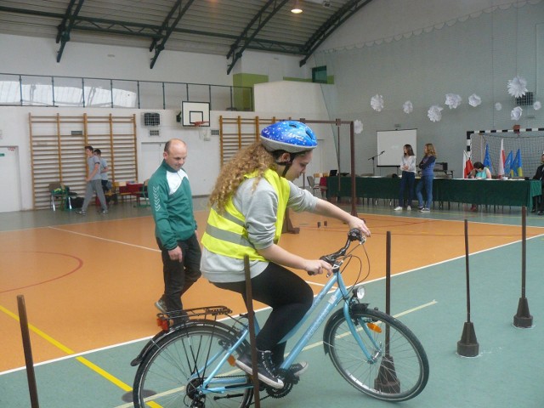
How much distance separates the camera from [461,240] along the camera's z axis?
8.89 m

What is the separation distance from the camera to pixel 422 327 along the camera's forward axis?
180 inches

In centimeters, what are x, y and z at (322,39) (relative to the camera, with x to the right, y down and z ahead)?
(221, -718, 2450)

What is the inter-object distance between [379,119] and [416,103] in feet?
5.25

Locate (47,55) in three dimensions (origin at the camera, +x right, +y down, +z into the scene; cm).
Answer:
(-745, -491, 1861)

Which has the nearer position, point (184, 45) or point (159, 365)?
point (159, 365)

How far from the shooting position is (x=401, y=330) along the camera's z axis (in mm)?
2959

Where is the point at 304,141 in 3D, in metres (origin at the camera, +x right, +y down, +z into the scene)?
(0.16, -0.31, 2.79)

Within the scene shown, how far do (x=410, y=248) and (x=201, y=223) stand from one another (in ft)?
17.4

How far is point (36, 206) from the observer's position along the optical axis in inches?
663

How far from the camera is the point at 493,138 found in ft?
57.1

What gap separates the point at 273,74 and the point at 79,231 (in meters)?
14.9

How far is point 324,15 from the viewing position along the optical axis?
76.3 feet

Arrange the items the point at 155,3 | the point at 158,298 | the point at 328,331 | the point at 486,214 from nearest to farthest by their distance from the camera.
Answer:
1. the point at 328,331
2. the point at 158,298
3. the point at 486,214
4. the point at 155,3

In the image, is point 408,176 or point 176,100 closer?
point 408,176

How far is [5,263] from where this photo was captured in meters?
8.02

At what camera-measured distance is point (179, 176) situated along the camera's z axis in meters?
4.67

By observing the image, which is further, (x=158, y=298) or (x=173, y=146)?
(x=158, y=298)

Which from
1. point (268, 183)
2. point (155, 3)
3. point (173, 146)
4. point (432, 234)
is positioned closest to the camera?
point (268, 183)

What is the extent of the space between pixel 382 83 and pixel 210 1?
7.04 meters

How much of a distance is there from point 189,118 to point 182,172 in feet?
49.3

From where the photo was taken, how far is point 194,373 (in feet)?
9.46

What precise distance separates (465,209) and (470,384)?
1108cm
